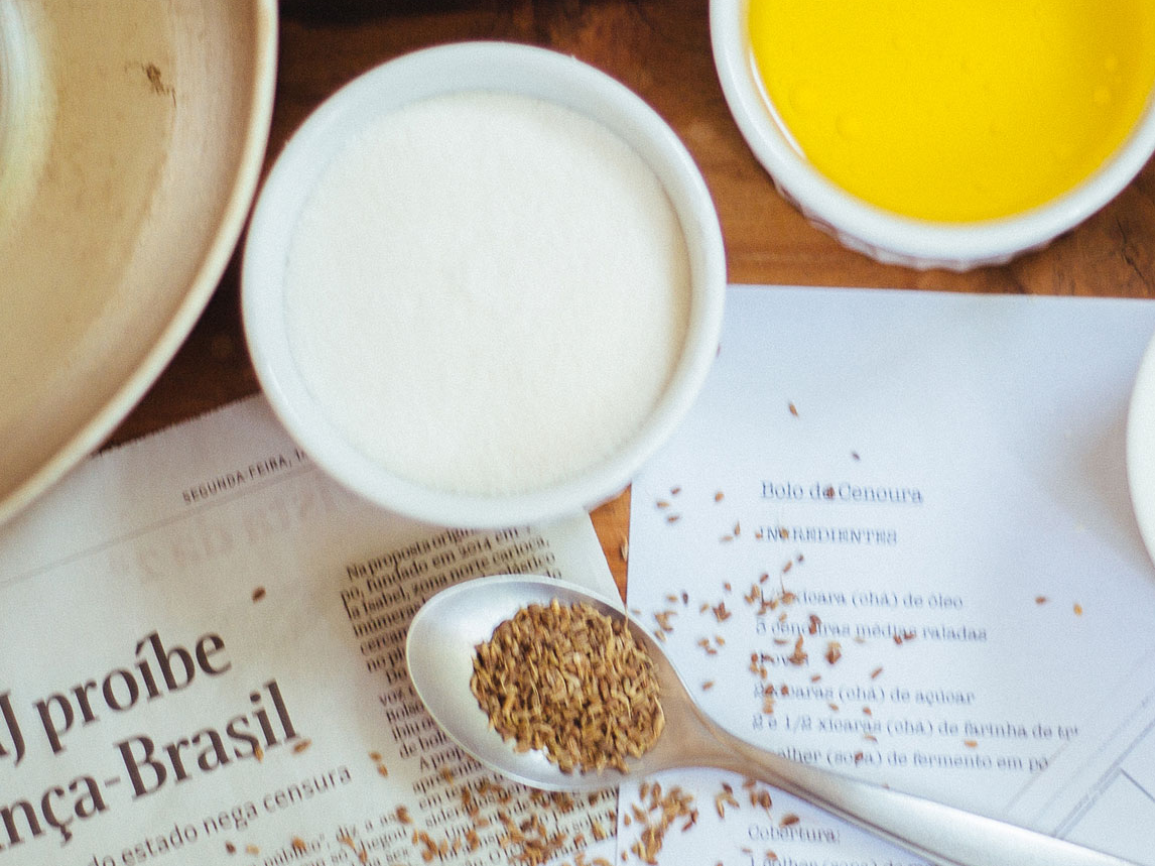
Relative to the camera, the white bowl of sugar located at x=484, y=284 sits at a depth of 16.9 in.
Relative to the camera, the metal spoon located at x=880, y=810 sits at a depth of 17.3 in.
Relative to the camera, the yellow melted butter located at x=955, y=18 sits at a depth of 17.1 in.
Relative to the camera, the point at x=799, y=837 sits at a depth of 17.9 in.
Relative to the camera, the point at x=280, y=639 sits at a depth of 18.1 in.
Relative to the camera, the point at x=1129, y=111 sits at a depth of 16.7 in.
